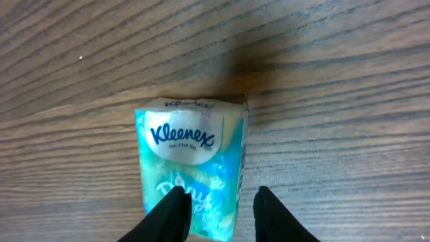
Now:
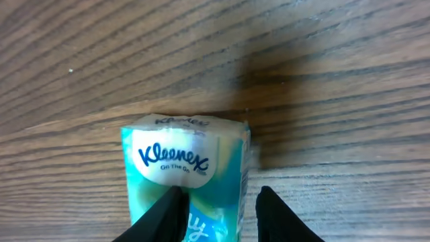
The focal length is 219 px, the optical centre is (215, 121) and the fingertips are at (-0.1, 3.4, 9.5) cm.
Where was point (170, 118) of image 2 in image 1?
[177, 101]
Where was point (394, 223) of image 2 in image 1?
[368, 189]
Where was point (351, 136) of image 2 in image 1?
[334, 115]
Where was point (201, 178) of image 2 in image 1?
[207, 153]
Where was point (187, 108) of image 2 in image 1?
[192, 92]
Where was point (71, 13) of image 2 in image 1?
[82, 2]
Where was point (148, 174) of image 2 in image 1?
[159, 152]
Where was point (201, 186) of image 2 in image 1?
[206, 161]
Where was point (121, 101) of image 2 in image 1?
[130, 86]
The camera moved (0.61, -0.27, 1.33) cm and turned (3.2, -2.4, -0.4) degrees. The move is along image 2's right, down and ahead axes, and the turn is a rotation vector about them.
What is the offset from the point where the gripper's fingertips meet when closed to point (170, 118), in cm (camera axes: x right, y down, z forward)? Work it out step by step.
Match in image 1: (177, 101)
Lens distortion: small
With the camera's turn undone = (177, 101) rotated by (-3.2, 2.4, 0.4) degrees = (187, 113)
Parallax in x = 187 - 170 = 17 px
Pixels from centre = 187 - 215 = -28 px
Depth = (focal length * move right - pixels from centre * move ahead) / parallax = (219 * 0.61 - (-28) * 1.33) / 17 = (133.59 - (-37.24)) / 17 = 170.83 / 17 = 10.0 cm
Right of the camera = (x - centre x) * depth / focal length = (170 - 215) * 10.0 / 219 = -2.1 cm
Down from the camera = (y - centre y) * depth / focal length = (118 - 121) * 10.0 / 219 = -0.1 cm
Offset = (right, down, depth) - fingertips = (-2.1, -0.1, 10.0) - (-0.1, 3.4, 9.5) = (-2.0, -3.5, 0.5) cm
Between the fingers? no
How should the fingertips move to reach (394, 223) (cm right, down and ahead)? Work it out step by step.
Match in image 1: (368, 189)
Lens distortion: small
With the camera's turn undone = (368, 189) rotated by (-3.2, 2.4, 0.4) degrees = (385, 206)
Parallax in y = 206 - 223 = -17 px
Pixels from centre = 206 - 121 = 85 px
Depth = (focal length * move down - pixels from centre * move ahead) / parallax = (219 * (-0.27) - 85 * 1.33) / (-17) = (-59.13 - 113.05) / (-17) = -172.18 / (-17) = 10.1 cm
Right of the camera = (x - centre x) * depth / focal length = (394 - 215) * 10.1 / 219 = 8.3 cm
Down from the camera = (y - centre y) * depth / focal length = (223 - 121) * 10.1 / 219 = 4.7 cm
Offset = (right, down, depth) - fingertips = (8.3, 4.7, 10.1) - (-0.1, 3.4, 9.5) = (8.4, 1.3, 0.6) cm
Between the fingers? no
